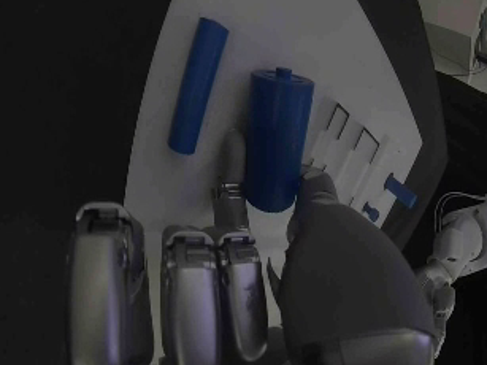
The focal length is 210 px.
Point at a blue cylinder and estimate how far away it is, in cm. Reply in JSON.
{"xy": [279, 102], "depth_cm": 9.6}
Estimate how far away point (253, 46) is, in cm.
10.5
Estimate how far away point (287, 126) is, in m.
0.101
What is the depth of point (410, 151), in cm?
28.9
